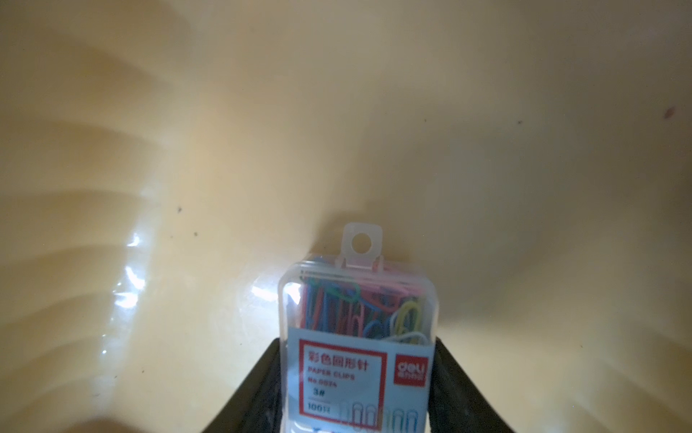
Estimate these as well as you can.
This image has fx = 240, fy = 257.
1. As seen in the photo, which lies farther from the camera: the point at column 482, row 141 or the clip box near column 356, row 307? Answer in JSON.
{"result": "point at column 482, row 141"}
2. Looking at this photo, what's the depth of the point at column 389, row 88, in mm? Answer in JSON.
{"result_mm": 91}
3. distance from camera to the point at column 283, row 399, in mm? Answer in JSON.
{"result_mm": 83}
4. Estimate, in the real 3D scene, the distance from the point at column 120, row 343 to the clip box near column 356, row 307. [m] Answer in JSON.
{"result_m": 0.116}
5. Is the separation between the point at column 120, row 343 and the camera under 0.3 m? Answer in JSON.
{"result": true}
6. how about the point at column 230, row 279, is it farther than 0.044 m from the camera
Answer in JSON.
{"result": true}
